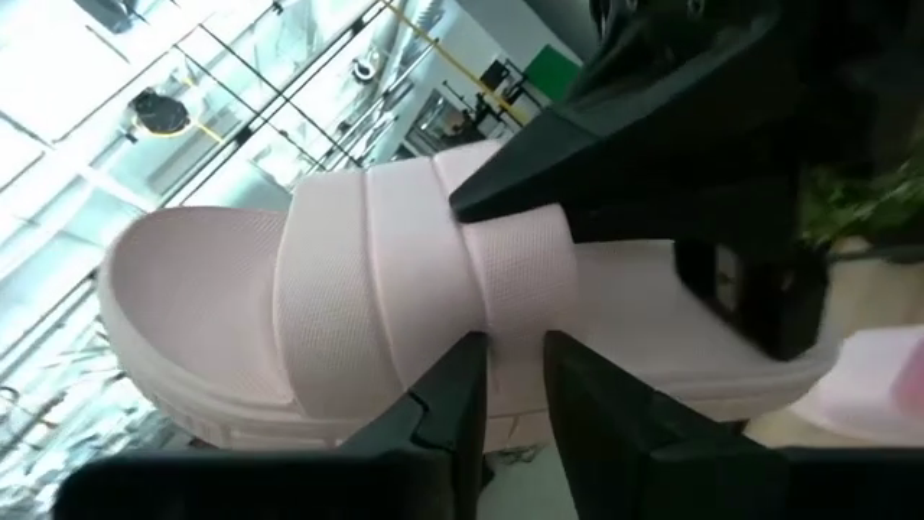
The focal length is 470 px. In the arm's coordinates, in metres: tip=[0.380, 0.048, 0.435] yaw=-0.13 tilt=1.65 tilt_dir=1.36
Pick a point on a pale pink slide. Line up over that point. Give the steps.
Pale pink slide: at (283, 315)
Spot straight below the gripper: (508, 346)
Offset right in the picture ≈ -0.028 m
Offset up in the picture ≈ -0.007 m (measured parallel to the ground, though from here the point appears above the landing spot)
Picture right, in the arm's axes = (cos(yaw), sin(yaw)) = (cos(-0.13), sin(-0.13)) = (0.992, -0.130)
Picture up, in the arm's axes = (-sin(yaw), cos(yaw)) = (0.130, 0.992)
Move = offset right · picture right + offset up · picture up = -0.028 · (0.992, -0.130) + (-0.007) · (0.130, 0.992) = (-0.029, -0.003) m
Goal = tip + move = (0.380, 0.048) + (-0.029, -0.003) = (0.351, 0.045) m
Distance to move = √((-0.029)² + (-0.003)²) = 0.029 m
Lined up before the move (within 0.02 m)? 0.029 ≥ 0.02, so no
